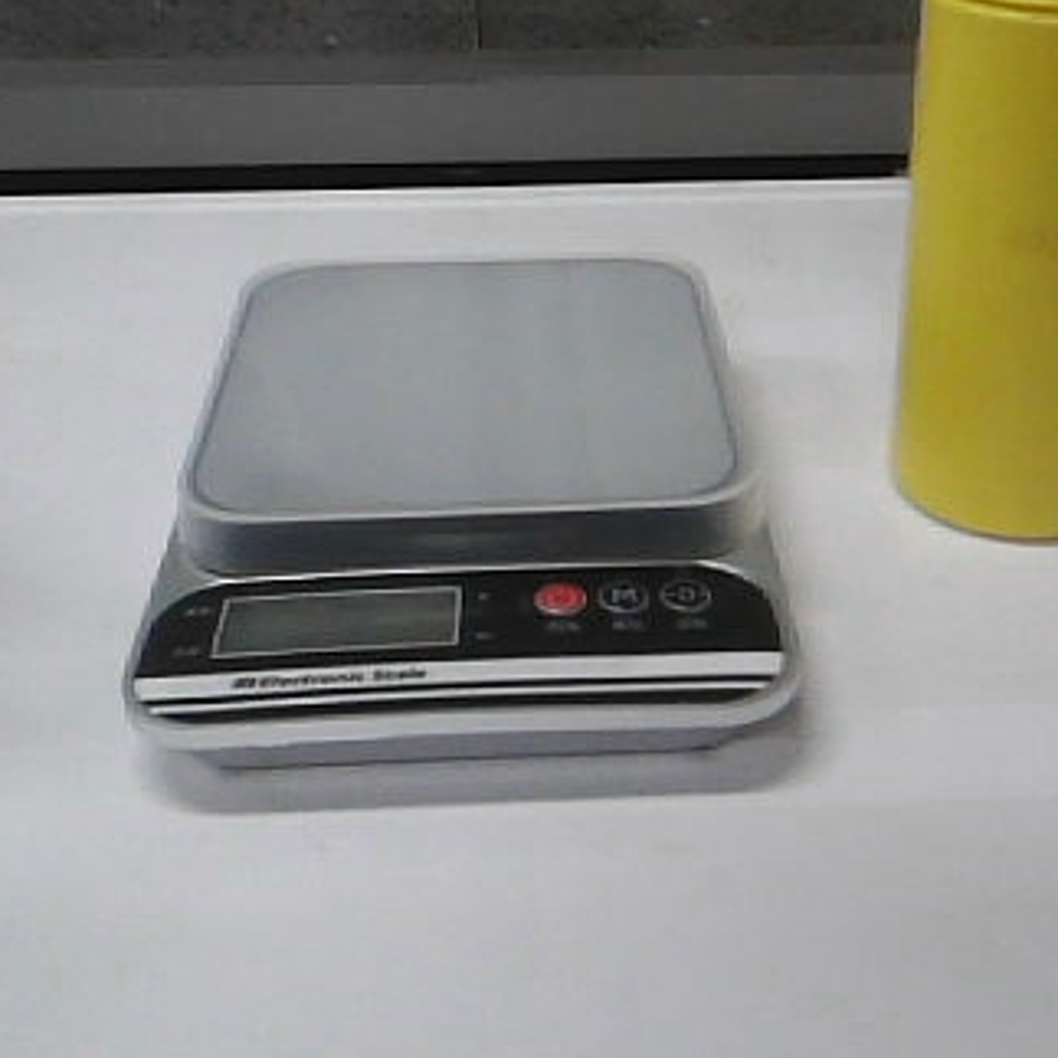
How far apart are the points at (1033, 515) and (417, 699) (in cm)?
17.5
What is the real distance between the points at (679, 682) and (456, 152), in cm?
37.0
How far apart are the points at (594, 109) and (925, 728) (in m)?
0.368
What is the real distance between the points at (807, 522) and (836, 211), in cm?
22.5
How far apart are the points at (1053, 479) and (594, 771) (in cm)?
14.8
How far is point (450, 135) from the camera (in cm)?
67.4
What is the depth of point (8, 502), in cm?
44.8
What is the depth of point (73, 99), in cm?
66.0
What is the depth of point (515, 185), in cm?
66.2
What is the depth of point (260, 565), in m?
0.377
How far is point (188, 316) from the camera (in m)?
0.554
